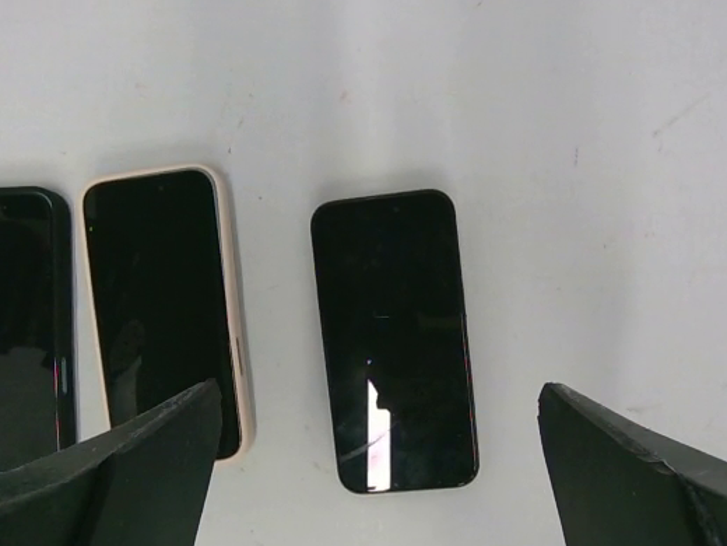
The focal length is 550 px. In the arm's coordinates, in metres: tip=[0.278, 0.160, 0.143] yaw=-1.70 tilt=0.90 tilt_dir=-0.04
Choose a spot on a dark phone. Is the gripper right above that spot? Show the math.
Dark phone: pixel (151, 223)
Where the gripper would land: (410, 371)
Gap right in the image ≈ -0.129 m
Gap up in the image ≈ 0.074 m
Image right, in the arm's axes = (cos(yaw), sin(yaw)) = (cos(-1.70), sin(-1.70)) = (-0.129, -0.992)
Image up, in the arm's axes = (-sin(yaw), cos(yaw)) = (0.992, -0.129)
Move = gap right × image right + gap up × image up = -0.129 × (-0.129, -0.992) + 0.074 × (0.992, -0.129) = (0.090, 0.118) m
Goal = tip + move = (0.278, 0.160) + (0.090, 0.118) = (0.368, 0.278) m
Distance to move = √(0.090² + 0.118²) = 0.148 m
Lined up (within 0.02 m)? 0.148 ≥ 0.02, so no
